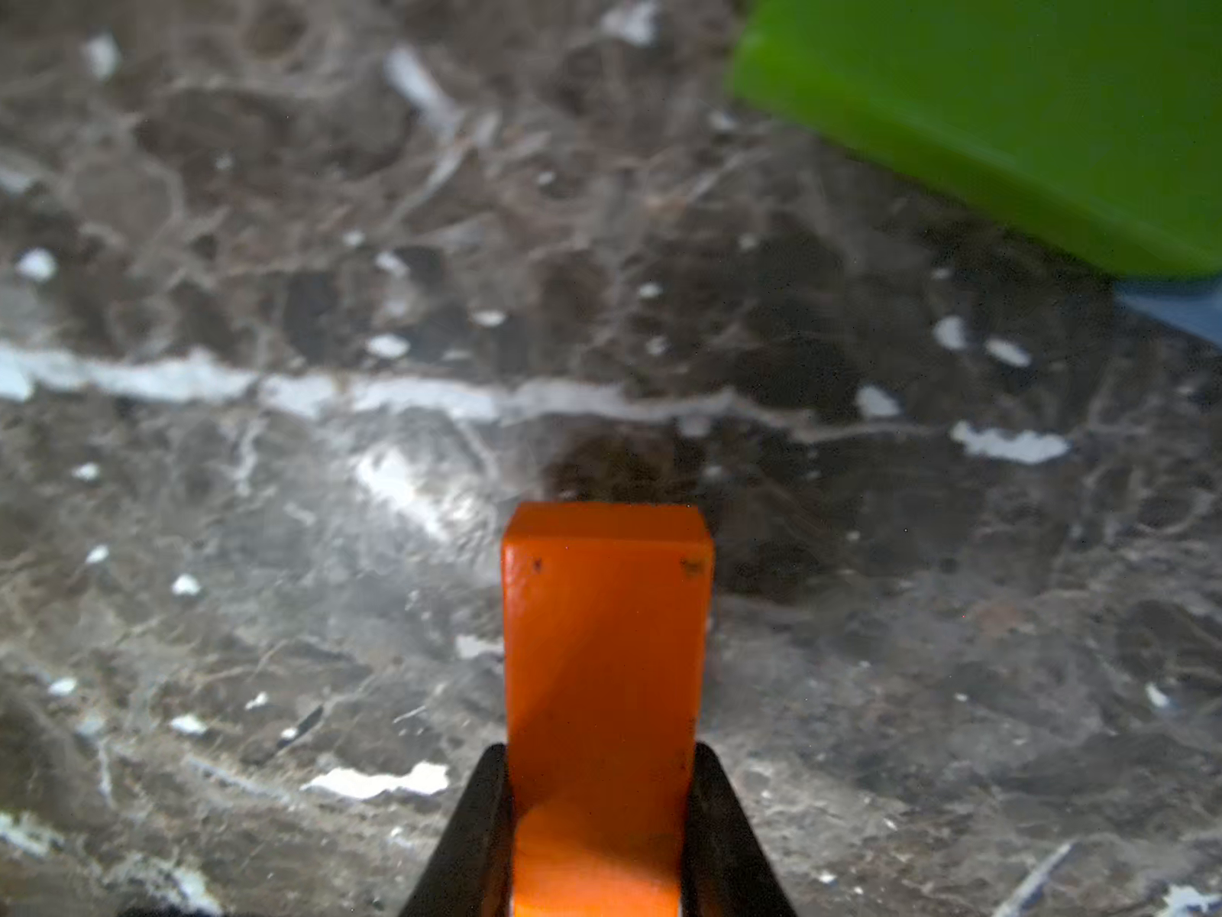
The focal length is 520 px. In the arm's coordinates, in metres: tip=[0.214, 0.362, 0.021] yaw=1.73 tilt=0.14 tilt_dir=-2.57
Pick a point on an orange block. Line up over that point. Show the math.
Orange block: pixel (605, 675)
Spot straight below the gripper: (596, 761)
Gap right in the picture ≈ 0.002 m
Gap up in the picture ≈ 0.029 m
Picture right, in the arm's axes = (cos(yaw), sin(yaw)) = (cos(1.73), sin(1.73)) = (-0.159, 0.987)
Picture up, in the arm's axes = (-sin(yaw), cos(yaw)) = (-0.987, -0.159)
Move = gap right × picture right + gap up × picture up = 0.002 × (-0.159, 0.987) + 0.029 × (-0.987, -0.159) = (-0.029, -0.003) m
Target = tip + move = (0.214, 0.362) + (-0.029, -0.003) = (0.185, 0.359) m
Distance to move = √((-0.029)² + (-0.003)²) = 0.029 m
Already lined up (within 0.02 m)? 0.029 ≥ 0.02, so no
